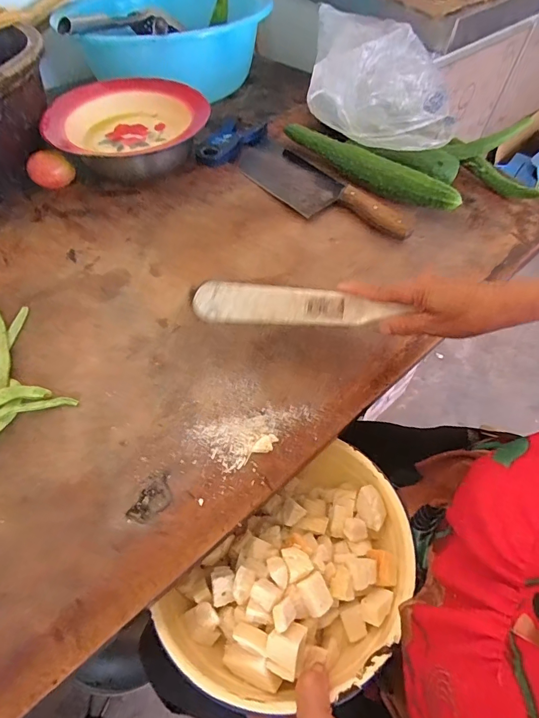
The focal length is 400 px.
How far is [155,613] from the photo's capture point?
14.30 inches

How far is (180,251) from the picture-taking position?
0.531m

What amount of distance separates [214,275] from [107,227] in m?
0.164

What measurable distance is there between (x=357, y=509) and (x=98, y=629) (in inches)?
10.18

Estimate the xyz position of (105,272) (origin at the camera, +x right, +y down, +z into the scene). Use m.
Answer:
(-0.204, -0.107, 0.502)

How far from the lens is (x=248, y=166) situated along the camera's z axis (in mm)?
630

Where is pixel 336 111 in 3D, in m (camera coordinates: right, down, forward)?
(0.093, -0.346, 0.563)

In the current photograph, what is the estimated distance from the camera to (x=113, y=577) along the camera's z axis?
340 mm

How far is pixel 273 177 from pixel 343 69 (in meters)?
0.176

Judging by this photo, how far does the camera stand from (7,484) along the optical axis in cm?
36.8

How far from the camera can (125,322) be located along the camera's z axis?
18.65 inches

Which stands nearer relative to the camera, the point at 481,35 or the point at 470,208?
the point at 470,208

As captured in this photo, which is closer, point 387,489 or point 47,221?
point 387,489

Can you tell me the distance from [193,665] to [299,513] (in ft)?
0.535

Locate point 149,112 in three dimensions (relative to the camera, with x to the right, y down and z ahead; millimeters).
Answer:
(-192, -394, 644)

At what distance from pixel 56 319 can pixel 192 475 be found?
0.245 meters

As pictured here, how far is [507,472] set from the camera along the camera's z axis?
0.269 metres

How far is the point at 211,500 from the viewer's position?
374 mm

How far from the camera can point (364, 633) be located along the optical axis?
37.6 cm

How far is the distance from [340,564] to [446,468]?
0.478ft

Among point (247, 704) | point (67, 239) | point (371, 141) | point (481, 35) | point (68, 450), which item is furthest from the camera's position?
point (481, 35)

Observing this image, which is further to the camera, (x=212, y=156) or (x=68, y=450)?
(x=212, y=156)

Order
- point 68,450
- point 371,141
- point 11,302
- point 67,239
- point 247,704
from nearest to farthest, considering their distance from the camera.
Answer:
point 247,704
point 68,450
point 11,302
point 67,239
point 371,141
